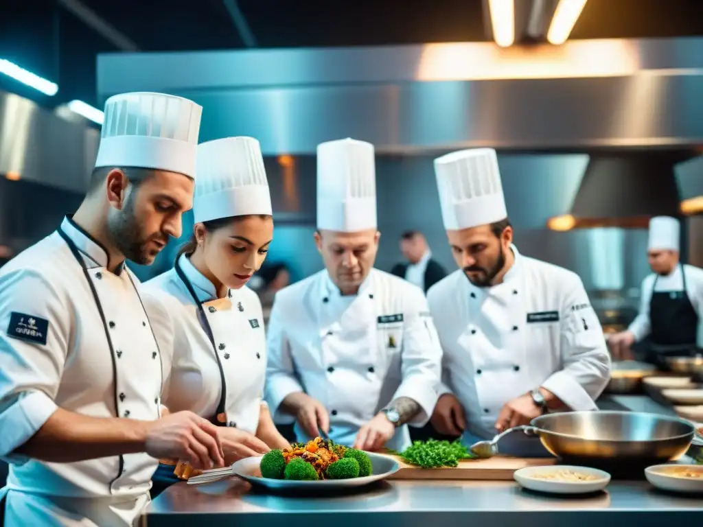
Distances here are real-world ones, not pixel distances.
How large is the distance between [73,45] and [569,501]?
5261mm

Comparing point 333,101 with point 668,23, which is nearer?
point 333,101

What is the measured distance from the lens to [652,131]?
14.1ft

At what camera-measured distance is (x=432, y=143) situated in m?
4.38

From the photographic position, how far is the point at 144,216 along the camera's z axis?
179 cm

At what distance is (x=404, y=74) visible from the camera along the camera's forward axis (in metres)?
4.34

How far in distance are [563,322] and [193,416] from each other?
171 centimetres

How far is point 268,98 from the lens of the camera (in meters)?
4.39

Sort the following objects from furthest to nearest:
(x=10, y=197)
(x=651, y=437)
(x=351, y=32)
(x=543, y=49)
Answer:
(x=351, y=32)
(x=10, y=197)
(x=543, y=49)
(x=651, y=437)

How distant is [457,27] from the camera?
6.00 metres

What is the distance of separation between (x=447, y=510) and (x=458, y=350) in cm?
140

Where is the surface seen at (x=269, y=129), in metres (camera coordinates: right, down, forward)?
(-0.45, -0.74, 4.39)

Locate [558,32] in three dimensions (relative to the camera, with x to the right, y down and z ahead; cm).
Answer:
(94, -105, 361)

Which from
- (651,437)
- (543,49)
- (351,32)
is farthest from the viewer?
(351,32)

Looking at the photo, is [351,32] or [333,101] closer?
[333,101]

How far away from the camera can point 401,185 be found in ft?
15.2

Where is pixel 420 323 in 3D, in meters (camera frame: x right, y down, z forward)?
(0.26, 0.22, 2.95)

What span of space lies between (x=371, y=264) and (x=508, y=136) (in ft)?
5.86

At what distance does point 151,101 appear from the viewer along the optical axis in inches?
77.5

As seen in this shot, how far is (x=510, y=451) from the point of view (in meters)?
2.42

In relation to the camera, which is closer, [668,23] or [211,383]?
[211,383]

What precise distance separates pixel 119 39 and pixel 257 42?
1.07 meters

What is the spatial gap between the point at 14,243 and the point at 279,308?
2998 mm
